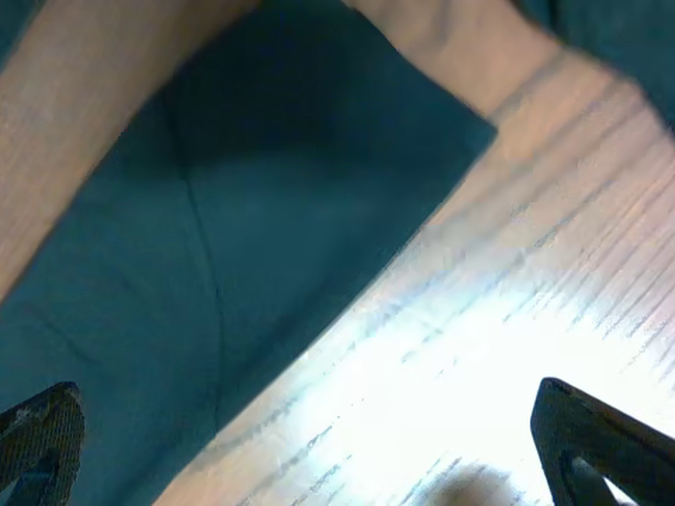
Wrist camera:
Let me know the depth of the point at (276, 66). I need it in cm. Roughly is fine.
Approximately 19cm.
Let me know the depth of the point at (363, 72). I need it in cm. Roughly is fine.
Approximately 19cm.
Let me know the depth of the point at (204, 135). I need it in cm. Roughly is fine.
Approximately 20cm.
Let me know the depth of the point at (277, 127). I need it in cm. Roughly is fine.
Approximately 20cm.
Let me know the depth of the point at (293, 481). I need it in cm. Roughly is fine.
Approximately 22cm.
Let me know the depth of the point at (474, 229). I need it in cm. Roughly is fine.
Approximately 20cm.
